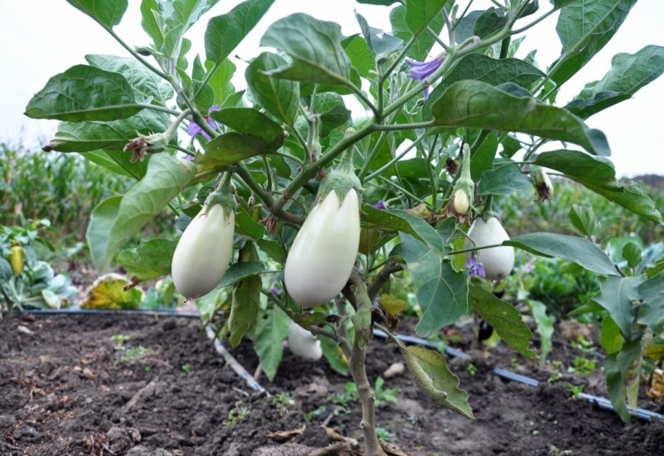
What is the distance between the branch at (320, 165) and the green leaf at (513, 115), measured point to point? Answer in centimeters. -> 20.0 centimeters.
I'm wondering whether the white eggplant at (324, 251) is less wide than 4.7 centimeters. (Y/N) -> N.
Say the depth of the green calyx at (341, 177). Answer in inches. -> 31.0 inches.
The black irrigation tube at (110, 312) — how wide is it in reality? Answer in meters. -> 0.015 meters.
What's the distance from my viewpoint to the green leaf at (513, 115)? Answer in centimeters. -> 69.1 centimeters.
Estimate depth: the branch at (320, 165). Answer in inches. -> 31.0 inches.
